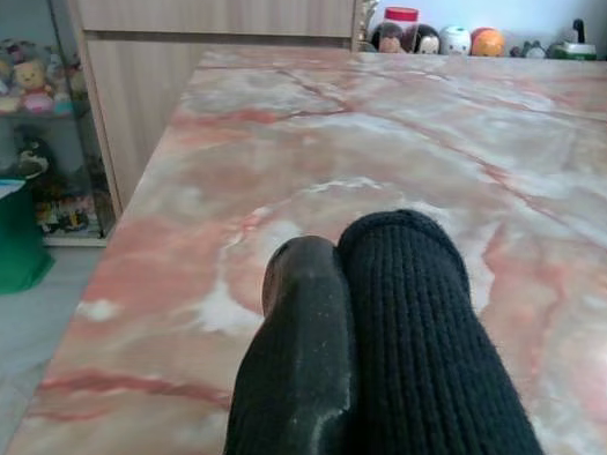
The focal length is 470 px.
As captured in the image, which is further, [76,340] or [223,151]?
[223,151]

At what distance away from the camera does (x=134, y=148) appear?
1108 millimetres

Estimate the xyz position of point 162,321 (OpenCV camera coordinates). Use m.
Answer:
(-0.073, 0.049, 0.244)

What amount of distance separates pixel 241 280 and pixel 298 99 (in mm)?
344

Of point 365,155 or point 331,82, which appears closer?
point 365,155

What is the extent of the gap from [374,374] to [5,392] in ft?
4.300

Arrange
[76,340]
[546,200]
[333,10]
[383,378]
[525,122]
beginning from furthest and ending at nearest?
[333,10], [525,122], [546,200], [76,340], [383,378]

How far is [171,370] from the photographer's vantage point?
21.7 cm

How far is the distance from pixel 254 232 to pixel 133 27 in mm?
839

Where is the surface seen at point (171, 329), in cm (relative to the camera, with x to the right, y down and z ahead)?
(-6.7, 5.2, 23.9)

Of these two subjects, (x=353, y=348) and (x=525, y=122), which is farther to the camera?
(x=525, y=122)

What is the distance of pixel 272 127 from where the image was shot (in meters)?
0.477

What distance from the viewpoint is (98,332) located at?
9.34 inches

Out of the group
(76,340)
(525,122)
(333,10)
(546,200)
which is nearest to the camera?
(76,340)

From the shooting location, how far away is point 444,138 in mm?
460

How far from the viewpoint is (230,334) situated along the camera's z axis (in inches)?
9.29

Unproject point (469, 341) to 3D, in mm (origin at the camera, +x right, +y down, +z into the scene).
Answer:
(24, 16, 67)

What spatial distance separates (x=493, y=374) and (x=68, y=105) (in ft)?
4.981

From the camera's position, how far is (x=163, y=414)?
197 millimetres

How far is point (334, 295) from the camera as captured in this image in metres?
0.074

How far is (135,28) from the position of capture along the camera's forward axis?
3.178 ft

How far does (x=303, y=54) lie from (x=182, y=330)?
648 mm

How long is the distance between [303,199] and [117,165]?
2.999 feet
